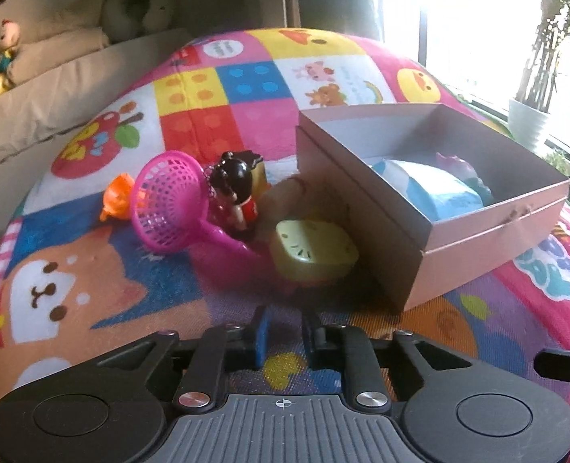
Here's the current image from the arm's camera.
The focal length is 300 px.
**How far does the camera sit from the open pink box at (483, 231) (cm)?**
About 15.1 cm from the camera.

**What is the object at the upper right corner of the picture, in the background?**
It is a plant in a white pot.

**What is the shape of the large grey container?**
Rectangular, with an open top.

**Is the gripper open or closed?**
Open.

